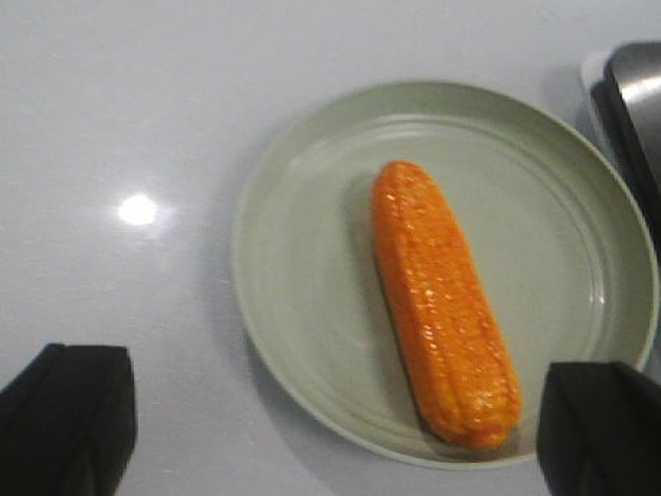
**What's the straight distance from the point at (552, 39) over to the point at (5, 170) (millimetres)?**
Straight line: 317 millimetres.

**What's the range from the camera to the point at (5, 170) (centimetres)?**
Looks like 35.4 centimetres.

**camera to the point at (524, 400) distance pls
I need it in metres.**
The camera is 0.316 metres from the point at (524, 400).

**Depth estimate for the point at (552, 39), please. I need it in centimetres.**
Around 42.6 centimetres.

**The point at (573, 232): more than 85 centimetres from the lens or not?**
No.

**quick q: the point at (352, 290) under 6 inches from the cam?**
No.

